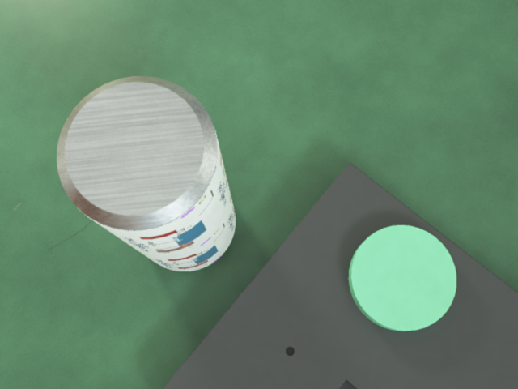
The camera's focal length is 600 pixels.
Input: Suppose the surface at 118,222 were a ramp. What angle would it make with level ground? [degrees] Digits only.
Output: 45
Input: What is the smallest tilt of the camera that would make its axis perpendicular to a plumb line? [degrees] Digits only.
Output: 77
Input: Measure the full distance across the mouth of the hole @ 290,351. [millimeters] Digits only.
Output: 4
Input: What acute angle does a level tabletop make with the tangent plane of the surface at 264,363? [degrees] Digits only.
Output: 0
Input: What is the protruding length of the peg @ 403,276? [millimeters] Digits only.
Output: 10
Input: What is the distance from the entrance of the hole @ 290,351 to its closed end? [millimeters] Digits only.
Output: 4
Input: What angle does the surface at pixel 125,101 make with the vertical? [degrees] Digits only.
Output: 90
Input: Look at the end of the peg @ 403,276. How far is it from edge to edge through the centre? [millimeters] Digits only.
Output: 49
